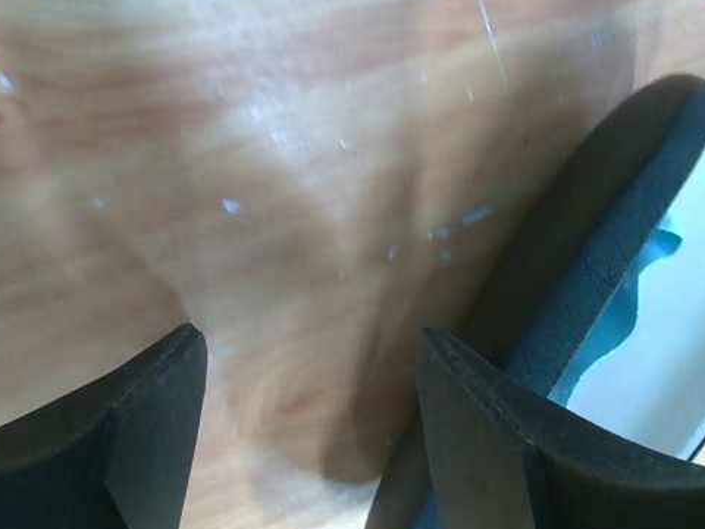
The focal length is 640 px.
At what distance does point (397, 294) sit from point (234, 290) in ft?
0.157

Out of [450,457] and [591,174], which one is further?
[591,174]

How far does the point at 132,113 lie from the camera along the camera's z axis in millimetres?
119

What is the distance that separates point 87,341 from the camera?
0.450 feet

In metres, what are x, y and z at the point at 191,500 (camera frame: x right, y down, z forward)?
(-0.045, 0.066, 0.176)

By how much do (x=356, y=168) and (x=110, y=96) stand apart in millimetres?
58

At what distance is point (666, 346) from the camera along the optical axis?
235mm

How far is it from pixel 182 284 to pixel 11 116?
5.1 cm

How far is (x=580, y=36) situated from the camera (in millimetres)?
163

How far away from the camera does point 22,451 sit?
7.0 cm

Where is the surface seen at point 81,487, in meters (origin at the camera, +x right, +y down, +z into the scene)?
(-0.031, 0.026, 0.071)

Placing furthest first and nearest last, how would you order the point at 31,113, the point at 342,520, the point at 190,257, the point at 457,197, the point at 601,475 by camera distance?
the point at 342,520 > the point at 457,197 > the point at 190,257 > the point at 31,113 > the point at 601,475

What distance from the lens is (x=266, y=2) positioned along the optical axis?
0.397ft

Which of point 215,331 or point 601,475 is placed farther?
point 215,331

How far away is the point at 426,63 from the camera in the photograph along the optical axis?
5.70 inches

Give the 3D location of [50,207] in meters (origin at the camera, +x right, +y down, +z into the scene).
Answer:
(-0.059, -0.011, 0.120)

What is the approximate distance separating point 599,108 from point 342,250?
0.083 metres

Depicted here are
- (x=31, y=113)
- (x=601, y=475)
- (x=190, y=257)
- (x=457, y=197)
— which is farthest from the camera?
(x=457, y=197)

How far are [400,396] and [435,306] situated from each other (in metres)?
0.032

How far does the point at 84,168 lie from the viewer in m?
0.119

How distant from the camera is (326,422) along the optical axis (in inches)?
7.34

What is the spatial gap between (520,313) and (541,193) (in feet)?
0.165

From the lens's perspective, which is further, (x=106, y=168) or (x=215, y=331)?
(x=215, y=331)
